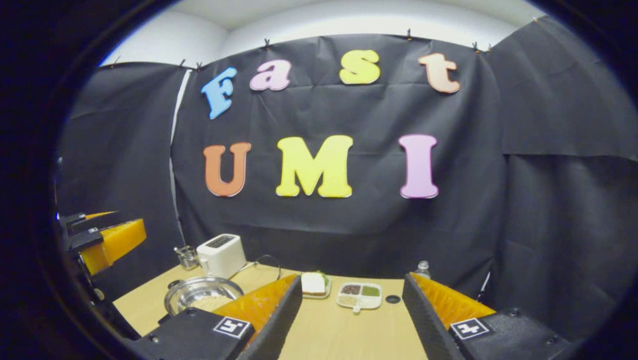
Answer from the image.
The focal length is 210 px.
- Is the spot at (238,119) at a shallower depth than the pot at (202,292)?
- No.
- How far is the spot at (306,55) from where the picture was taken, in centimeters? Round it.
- About 95cm.
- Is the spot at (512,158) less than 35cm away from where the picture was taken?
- No.
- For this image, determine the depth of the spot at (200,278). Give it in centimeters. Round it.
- About 56cm.
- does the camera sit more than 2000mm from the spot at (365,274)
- No.
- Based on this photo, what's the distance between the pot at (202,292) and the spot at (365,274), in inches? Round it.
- About 29in.
